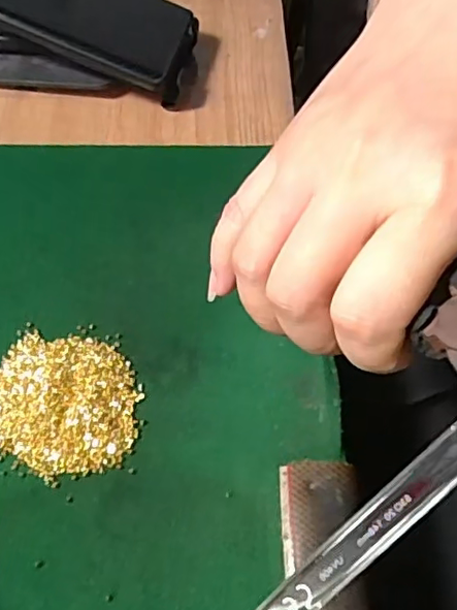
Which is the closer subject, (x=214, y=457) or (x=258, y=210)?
(x=258, y=210)

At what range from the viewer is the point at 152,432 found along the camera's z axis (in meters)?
0.291

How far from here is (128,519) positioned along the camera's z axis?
0.273 meters

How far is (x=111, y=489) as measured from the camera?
0.278 m

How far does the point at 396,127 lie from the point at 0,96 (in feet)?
1.064

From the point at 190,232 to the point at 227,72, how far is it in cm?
13.5

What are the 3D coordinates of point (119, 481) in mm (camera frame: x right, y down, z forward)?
(-53, 84, 280)

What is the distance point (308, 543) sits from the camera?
26.9 cm

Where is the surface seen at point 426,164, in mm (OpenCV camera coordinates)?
(48, -34, 149)

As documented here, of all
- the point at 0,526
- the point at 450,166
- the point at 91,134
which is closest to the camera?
the point at 450,166

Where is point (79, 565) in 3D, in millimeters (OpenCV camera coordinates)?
(-67, 117, 263)

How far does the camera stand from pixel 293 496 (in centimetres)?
27.8

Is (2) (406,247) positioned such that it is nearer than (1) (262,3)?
Yes

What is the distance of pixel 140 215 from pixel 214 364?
0.106 metres

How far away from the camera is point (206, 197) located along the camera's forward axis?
360mm

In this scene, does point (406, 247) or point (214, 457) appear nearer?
point (406, 247)

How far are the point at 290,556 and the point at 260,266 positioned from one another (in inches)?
6.02

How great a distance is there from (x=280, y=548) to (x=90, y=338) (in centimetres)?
13.7

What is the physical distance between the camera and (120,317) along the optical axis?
12.58 inches

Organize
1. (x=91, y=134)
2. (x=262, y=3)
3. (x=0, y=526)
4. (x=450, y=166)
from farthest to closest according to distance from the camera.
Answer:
(x=262, y=3), (x=91, y=134), (x=0, y=526), (x=450, y=166)

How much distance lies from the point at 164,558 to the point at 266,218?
0.172m

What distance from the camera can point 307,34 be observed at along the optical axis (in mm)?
1163

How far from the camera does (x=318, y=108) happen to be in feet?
0.573
